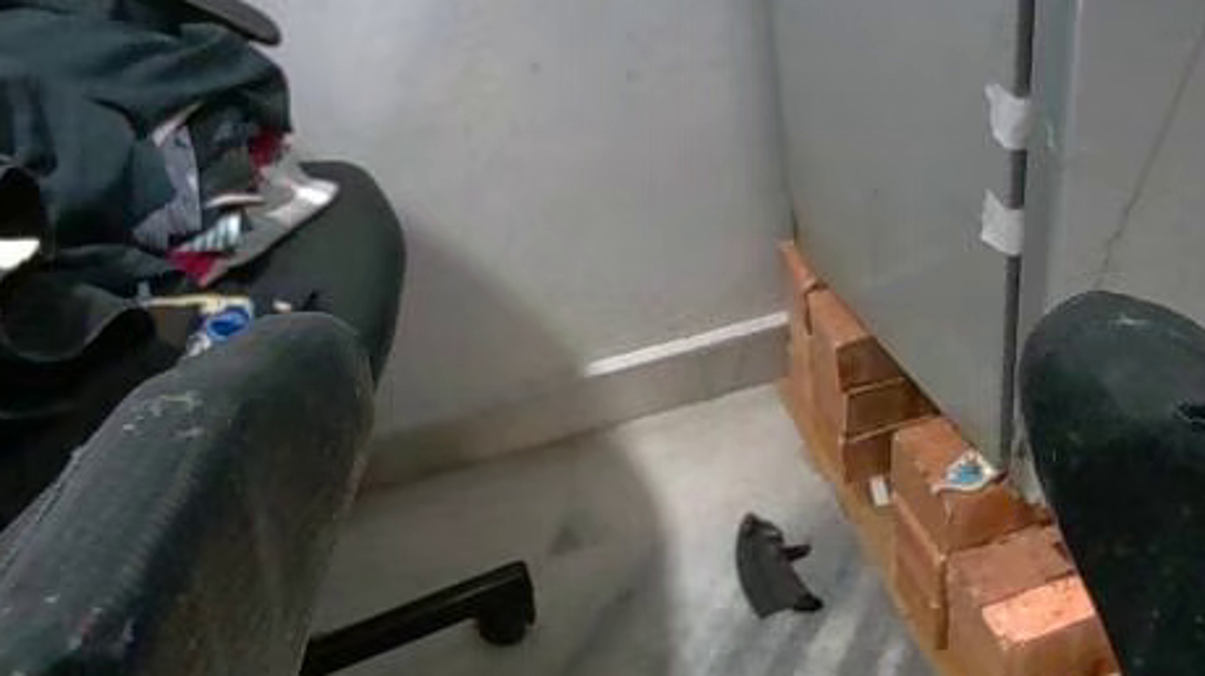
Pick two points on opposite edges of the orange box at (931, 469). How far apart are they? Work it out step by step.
Real size: about 11.4 cm
Edge pixels: (896, 431), (994, 537)
Size in pixels = sqrt((994 - 896)^2 + (537 - 431)^2) = 144 px
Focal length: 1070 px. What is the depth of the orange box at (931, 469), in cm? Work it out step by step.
Distance = focal length * real size / size in pixels = 1070 * 11.4 / 144 = 84.7 cm
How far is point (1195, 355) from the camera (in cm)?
7.9
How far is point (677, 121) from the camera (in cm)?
105.0
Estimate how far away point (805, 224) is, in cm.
105.7
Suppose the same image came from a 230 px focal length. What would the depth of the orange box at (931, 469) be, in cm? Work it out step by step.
Distance = focal length * real size / size in pixels = 230 * 11.4 / 144 = 18.2 cm
